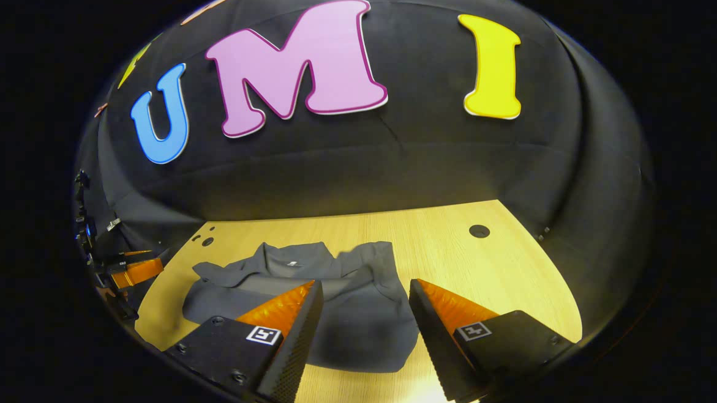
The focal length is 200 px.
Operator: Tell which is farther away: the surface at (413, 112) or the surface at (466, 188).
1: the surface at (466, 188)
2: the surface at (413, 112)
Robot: 1: the surface at (466, 188)
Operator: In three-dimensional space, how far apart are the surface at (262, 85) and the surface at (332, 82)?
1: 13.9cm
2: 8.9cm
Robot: 1: 13.9cm
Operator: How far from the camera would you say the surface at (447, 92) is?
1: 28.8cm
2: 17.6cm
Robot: 1: 28.8cm
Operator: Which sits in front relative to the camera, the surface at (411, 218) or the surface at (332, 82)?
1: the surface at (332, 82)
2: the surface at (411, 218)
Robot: 1: the surface at (332, 82)
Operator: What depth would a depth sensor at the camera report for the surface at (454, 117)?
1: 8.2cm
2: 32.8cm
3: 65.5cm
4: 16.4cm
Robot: 2: 32.8cm
